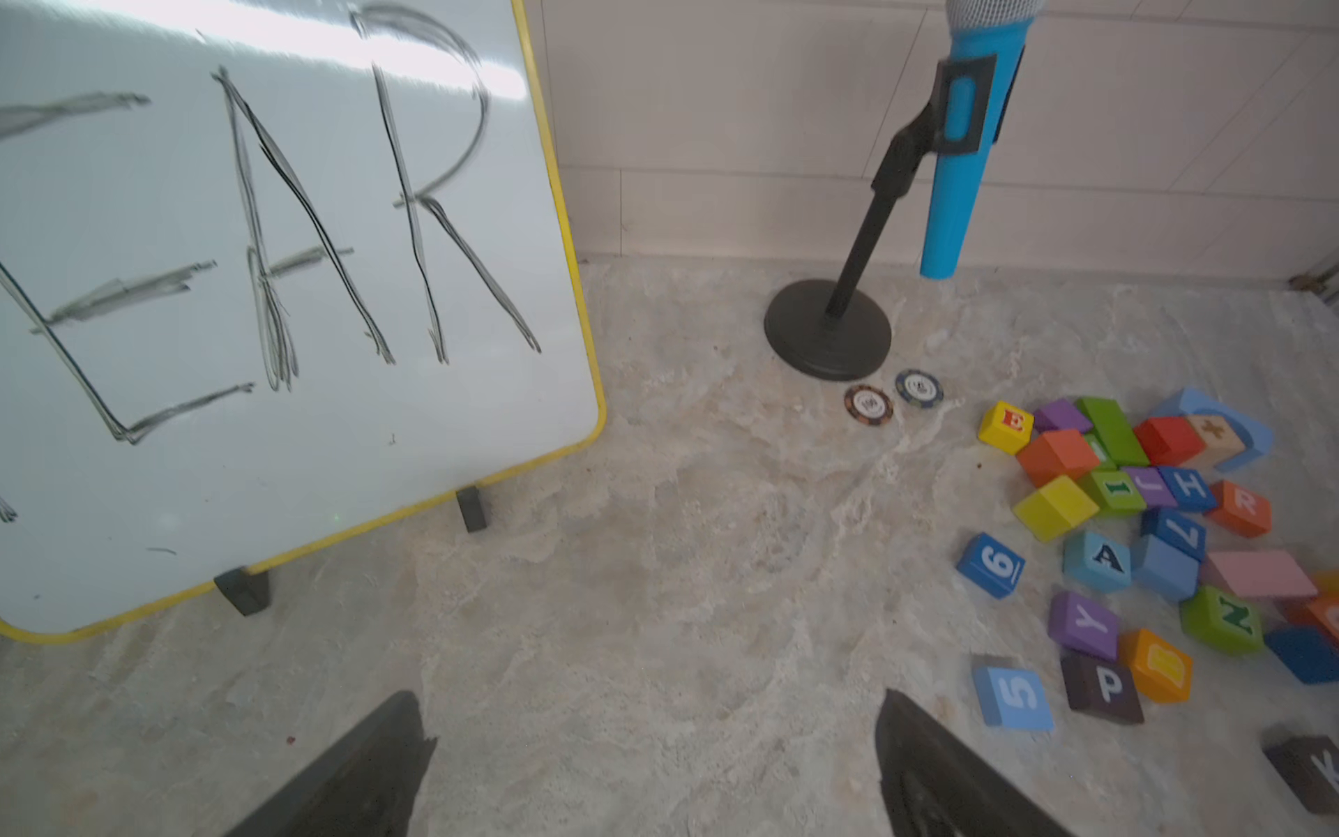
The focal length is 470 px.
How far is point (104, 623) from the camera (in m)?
0.259
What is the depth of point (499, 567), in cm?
30.8
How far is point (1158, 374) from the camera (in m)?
0.423
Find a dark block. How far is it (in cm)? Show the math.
Position in the image: (1099, 681)
Opposite edges: (1097, 716), (1109, 661)
Span in pixels = sqrt((1109 - 1097)^2 + (716 - 661)^2) = 56 px
Real span ≈ 3.3 cm
Depth = focal length * real span / span in pixels = 470 * 3.3 / 56 = 27.7 cm
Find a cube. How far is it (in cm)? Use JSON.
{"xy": [992, 565], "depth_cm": 30.8}
